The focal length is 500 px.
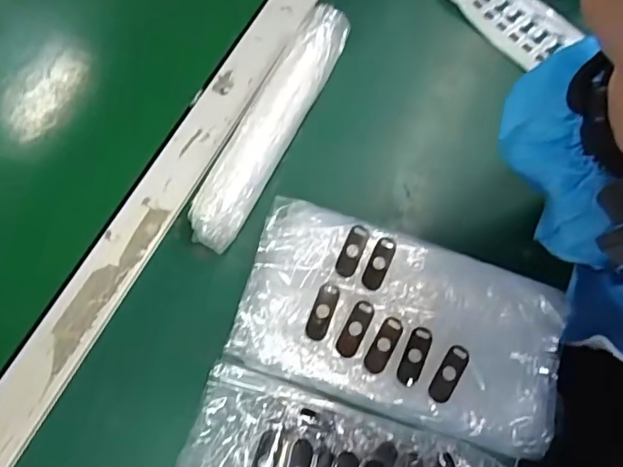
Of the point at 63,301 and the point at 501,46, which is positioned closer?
the point at 63,301

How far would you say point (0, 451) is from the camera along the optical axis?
0.316m

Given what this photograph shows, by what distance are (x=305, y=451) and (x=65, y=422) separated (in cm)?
16.5

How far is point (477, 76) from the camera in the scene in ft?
1.566

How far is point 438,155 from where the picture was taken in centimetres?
46.8

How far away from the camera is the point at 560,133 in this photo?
24.4 centimetres

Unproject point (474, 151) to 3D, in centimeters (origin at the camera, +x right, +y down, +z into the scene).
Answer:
(14.6, -7.4, 46.7)

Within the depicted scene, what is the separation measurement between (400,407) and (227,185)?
0.194m

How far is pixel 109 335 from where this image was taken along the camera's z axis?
35.8 centimetres

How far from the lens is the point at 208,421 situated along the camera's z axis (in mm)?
330

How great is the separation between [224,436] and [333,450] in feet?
0.235

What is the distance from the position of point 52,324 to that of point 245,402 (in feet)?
0.489

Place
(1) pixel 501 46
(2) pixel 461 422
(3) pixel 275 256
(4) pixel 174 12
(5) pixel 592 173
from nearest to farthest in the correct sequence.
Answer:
(5) pixel 592 173 → (2) pixel 461 422 → (3) pixel 275 256 → (1) pixel 501 46 → (4) pixel 174 12

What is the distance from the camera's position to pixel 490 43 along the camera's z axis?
19.33 inches

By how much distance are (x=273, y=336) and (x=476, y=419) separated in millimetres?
141

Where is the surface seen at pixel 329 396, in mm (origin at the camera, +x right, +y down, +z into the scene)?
(12, 110, 340)

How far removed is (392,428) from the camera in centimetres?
34.3

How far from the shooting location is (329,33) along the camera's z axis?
429mm

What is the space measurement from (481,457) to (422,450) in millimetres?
38

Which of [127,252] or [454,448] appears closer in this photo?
[454,448]

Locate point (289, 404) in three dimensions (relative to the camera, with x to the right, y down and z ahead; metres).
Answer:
(-0.016, 0.115, 0.337)

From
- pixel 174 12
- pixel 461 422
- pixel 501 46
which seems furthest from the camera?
pixel 174 12

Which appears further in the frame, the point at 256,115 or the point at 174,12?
the point at 174,12
